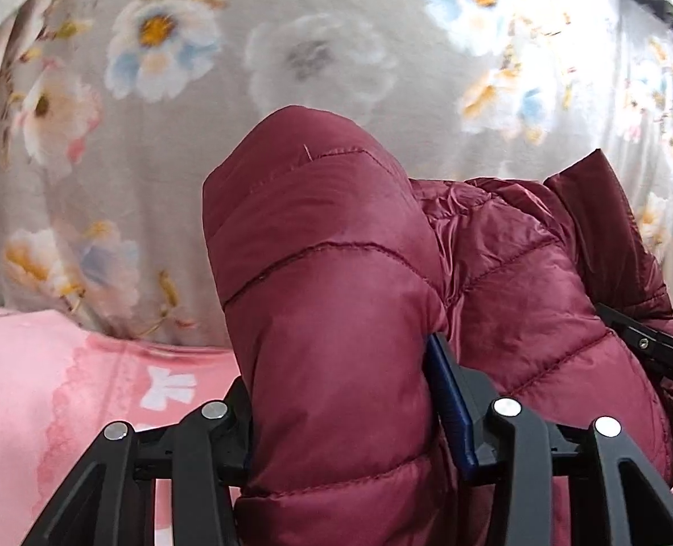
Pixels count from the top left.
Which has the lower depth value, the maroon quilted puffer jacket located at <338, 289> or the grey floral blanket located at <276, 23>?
The closer one is the maroon quilted puffer jacket.

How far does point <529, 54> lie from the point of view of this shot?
It's roughly 20.2 in from the lens.

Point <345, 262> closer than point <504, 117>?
yep

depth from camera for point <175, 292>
21.1 in from the camera.

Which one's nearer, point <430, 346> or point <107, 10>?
Going with point <430, 346>.

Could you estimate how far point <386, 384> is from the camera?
Roughly 3.5 in from the viewpoint.

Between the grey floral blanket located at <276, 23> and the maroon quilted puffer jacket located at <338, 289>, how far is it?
The distance is about 17.4 in.

